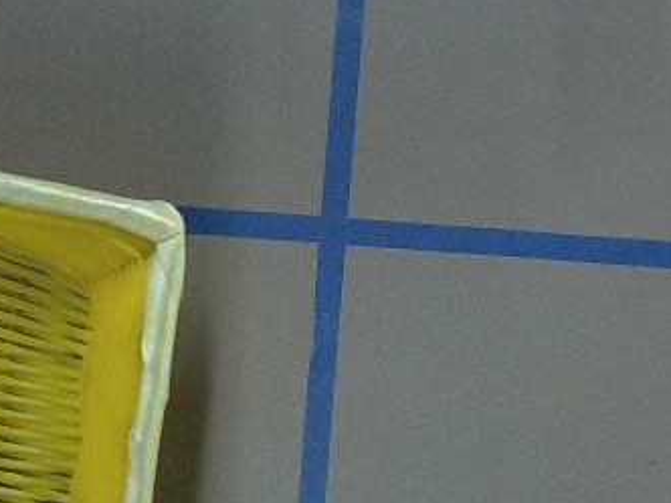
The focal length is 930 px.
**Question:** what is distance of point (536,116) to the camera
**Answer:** 34.5 cm

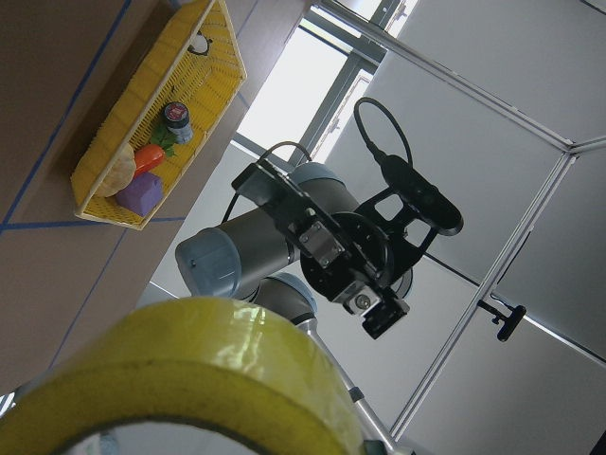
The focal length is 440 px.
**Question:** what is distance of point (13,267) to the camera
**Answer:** 67.1 cm

